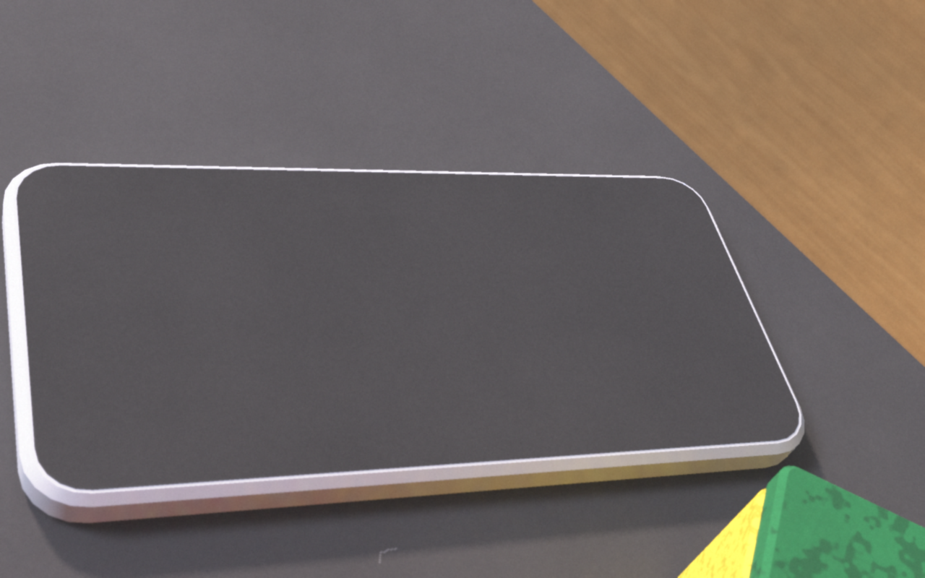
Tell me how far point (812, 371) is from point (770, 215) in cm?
127.4

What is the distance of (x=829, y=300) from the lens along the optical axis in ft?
0.92

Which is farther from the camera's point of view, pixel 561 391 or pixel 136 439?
pixel 561 391

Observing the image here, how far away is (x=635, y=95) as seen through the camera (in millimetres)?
1566

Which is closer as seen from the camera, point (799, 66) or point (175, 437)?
point (175, 437)

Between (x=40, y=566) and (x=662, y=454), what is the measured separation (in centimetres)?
10.6

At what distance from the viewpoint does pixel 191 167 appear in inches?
9.37

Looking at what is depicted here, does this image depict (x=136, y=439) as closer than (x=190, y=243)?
Yes

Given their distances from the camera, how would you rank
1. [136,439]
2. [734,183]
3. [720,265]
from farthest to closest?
1. [734,183]
2. [720,265]
3. [136,439]

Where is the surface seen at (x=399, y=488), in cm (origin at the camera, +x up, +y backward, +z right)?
(-3.3, -21.3, -1.0)

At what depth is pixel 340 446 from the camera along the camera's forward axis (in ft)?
0.69

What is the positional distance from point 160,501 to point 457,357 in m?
0.06

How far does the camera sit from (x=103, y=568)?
0.20 metres

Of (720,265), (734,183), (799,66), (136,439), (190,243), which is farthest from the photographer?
(799,66)

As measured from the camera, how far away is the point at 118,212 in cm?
22.6

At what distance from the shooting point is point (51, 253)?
0.711 feet

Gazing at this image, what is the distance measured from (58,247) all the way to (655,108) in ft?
4.57

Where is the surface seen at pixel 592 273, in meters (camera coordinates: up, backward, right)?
(0.003, -0.252, 0.025)

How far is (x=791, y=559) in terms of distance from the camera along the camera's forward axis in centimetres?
18.5

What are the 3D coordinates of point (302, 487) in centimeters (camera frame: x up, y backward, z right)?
(-3.1, -20.5, -2.5)

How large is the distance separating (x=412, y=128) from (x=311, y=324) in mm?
66

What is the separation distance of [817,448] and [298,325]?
105 mm

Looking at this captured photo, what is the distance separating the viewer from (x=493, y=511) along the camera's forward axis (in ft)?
0.73
